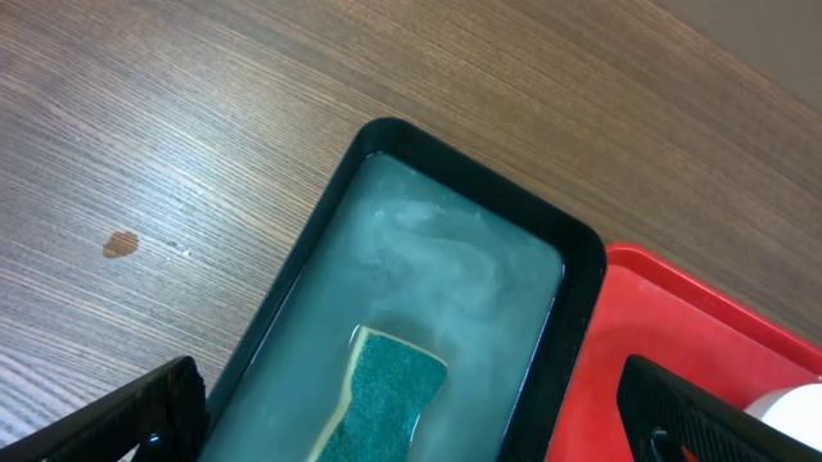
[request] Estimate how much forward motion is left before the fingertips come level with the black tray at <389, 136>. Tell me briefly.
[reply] Approximately 20.4 centimetres.
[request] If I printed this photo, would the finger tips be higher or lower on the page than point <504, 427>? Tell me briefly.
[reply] In the photo, the finger tips appear higher than point <504, 427>.
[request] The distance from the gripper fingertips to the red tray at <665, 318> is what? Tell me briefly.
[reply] 30.8 centimetres away.
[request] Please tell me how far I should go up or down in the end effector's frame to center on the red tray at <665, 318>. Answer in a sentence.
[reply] The up/down move of the end effector in its own frame that lines it up with the red tray at <665, 318> is 13.3 centimetres down.
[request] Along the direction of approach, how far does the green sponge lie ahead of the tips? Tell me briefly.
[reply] Looks like 11.1 centimetres.
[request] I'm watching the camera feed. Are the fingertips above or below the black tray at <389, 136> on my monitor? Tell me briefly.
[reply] The fingertips appear below the black tray at <389, 136> in the image.
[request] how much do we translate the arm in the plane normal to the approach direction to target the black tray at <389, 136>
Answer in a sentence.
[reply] The offset is 1.4 centimetres left and 0.8 centimetres up.
